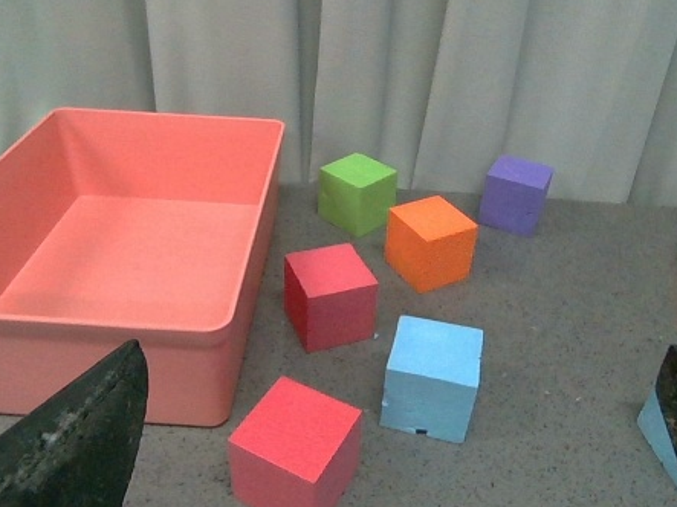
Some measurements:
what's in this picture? A salmon plastic bin sits next to several colored foam-like blocks on a speckled grey surface, with a pale grey curtain behind and dark gripper fingers at the edges.
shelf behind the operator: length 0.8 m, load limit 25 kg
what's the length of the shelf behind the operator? The shelf behind the operator is 0.8 m long.
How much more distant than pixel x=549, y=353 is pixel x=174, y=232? 12.7 centimetres
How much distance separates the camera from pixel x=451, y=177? 74.5 centimetres
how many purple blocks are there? Just one
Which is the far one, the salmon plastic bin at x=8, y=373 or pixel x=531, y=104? pixel x=531, y=104
